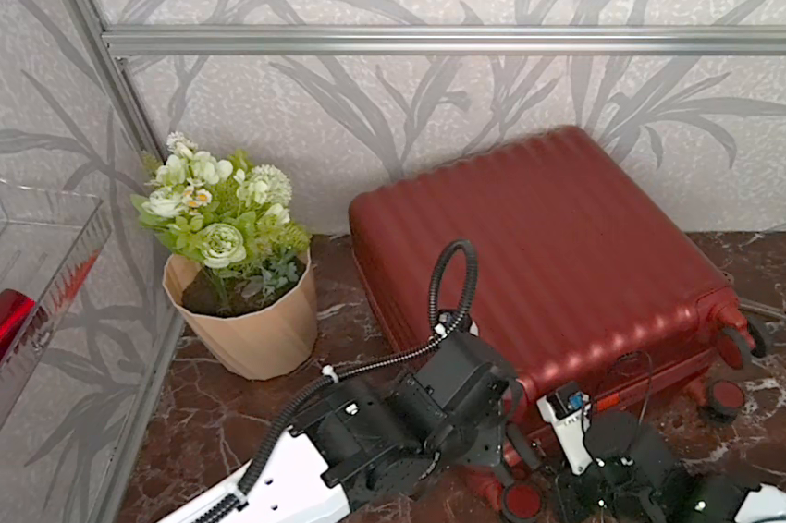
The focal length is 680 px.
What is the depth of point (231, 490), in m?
0.452
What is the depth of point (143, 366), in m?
1.114
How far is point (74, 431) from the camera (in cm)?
93.1
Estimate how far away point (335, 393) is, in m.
0.501
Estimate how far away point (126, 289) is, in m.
1.068
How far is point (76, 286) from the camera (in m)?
0.748
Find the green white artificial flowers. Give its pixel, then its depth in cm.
(249, 246), 86.2 cm
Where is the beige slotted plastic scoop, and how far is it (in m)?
(760, 279), 1.178 m
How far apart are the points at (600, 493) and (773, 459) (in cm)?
39.5
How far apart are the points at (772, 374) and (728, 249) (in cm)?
26.7
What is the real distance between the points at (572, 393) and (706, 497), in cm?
17.3
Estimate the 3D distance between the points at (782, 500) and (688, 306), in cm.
29.9
